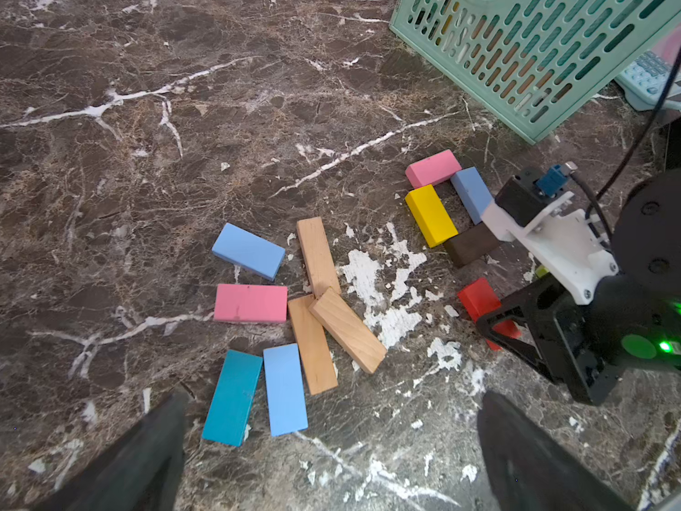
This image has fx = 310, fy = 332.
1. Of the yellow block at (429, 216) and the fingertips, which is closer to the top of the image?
The yellow block at (429, 216)
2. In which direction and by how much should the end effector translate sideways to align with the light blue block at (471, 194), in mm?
155 millimeters right
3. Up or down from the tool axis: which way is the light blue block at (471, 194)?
Down
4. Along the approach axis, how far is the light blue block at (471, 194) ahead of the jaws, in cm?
Approx. 26.5 centimeters
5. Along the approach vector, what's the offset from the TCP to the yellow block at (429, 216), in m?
Approx. 0.237 meters
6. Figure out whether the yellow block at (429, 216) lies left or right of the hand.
Right
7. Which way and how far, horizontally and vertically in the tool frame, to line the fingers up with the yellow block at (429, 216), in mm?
102 millimeters right, 43 millimeters down
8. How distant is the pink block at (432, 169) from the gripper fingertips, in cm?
Approx. 30.6 centimeters
